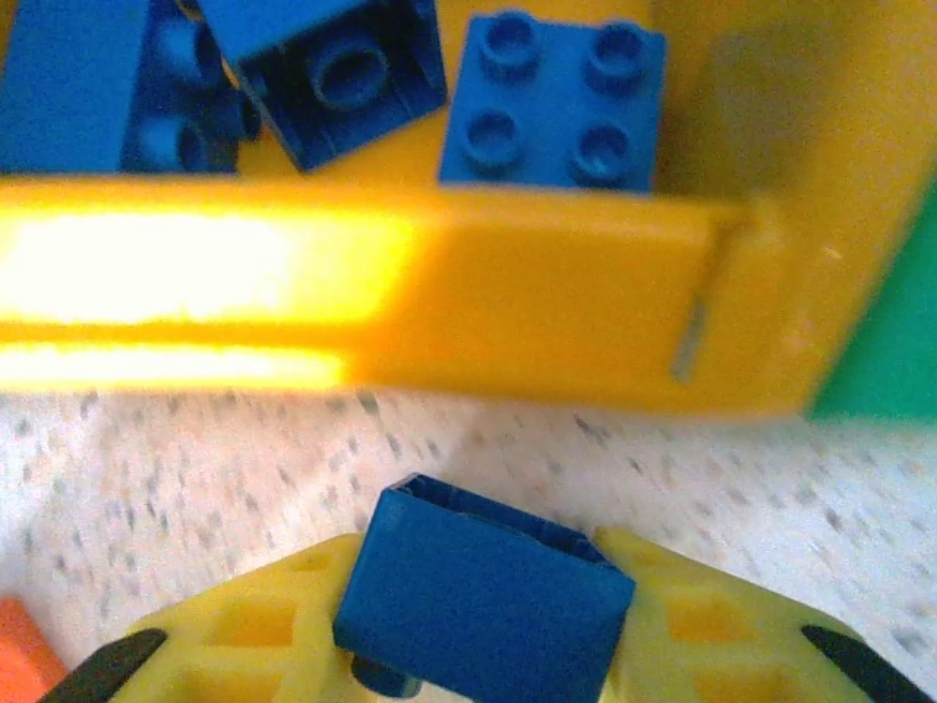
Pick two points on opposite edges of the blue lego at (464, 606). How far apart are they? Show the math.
True span ≈ 2.9 cm
Edge pixels: (354, 566), (611, 660)
Apparent span = √((611 − 354)² + (660 − 566)²) = 274 px
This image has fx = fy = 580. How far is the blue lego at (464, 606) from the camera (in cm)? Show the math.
Distance = focal length × true span ÷ apparent span = 580 × 2.9 ÷ 274 = 6.1 cm
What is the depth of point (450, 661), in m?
0.063
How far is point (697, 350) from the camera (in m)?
0.061
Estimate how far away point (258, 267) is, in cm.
5.9
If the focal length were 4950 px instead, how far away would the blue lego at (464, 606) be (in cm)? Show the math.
Distance = focal length × true span ÷ apparent span = 4950 × 2.9 ÷ 274 = 52.4 cm
